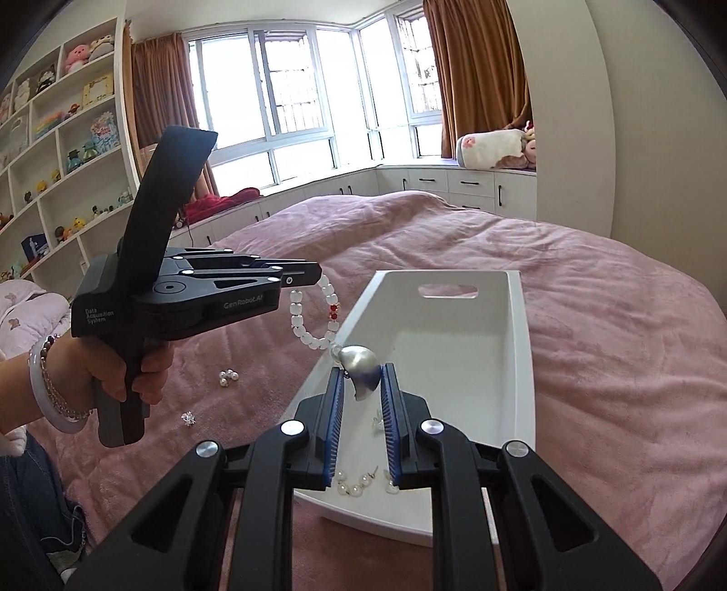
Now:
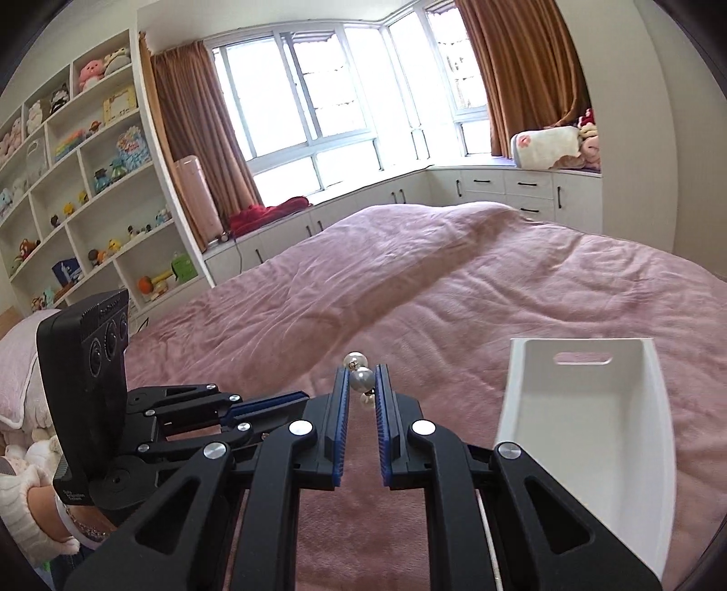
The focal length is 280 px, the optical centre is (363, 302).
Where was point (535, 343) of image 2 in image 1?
[396, 275]
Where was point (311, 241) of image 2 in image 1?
[254, 226]
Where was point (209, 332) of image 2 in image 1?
hidden
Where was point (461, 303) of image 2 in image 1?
[360, 264]
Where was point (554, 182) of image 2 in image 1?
[495, 181]
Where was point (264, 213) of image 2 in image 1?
[218, 202]
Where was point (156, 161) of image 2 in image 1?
[124, 146]
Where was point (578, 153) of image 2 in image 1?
[520, 154]
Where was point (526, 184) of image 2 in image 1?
[469, 183]
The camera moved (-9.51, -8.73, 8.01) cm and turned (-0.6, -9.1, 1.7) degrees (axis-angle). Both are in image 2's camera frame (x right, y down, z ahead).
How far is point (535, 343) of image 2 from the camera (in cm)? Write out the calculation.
Same point in image 1: (396, 275)
Lens distortion: too large to triangulate
Depth ~ 27.0 cm
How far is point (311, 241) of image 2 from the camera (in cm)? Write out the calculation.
Same point in image 1: (254, 226)
Lens distortion: too large to triangulate
Depth ~ 117.1 cm
